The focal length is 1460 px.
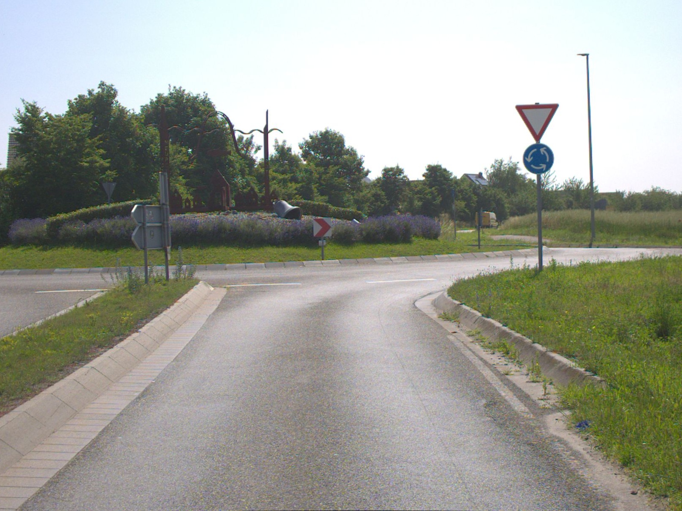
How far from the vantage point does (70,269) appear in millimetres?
41803

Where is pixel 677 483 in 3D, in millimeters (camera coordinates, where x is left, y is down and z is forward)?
(-1617, 1089, 7007)

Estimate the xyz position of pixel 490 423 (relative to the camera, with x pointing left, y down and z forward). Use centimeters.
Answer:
(-98, 109, 956)

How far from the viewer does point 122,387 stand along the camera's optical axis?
38.3ft

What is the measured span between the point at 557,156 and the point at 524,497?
21.7 metres

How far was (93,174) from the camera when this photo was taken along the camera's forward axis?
244 ft

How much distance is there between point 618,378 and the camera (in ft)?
34.9

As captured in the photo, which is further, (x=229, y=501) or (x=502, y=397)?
(x=502, y=397)

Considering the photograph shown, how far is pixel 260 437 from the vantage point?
870cm

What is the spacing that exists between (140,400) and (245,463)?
9.96ft

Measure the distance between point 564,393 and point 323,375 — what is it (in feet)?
7.68

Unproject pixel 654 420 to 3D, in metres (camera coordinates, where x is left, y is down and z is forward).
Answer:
(-1.89, 0.99, 8.79)

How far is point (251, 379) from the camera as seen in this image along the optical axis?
40.5 feet

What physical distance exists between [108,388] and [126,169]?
68.2 meters

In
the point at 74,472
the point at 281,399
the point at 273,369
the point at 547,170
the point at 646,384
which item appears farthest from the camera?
the point at 547,170

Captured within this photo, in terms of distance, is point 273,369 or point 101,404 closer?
point 101,404

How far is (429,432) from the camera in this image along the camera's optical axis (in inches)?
358

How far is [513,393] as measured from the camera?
443 inches

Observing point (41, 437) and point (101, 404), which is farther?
point (101, 404)

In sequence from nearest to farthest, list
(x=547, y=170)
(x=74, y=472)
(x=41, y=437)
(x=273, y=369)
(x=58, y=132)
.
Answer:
(x=74, y=472) → (x=41, y=437) → (x=273, y=369) → (x=547, y=170) → (x=58, y=132)

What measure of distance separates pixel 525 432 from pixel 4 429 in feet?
10.3

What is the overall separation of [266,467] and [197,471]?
39 centimetres

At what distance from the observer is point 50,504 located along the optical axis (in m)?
6.63
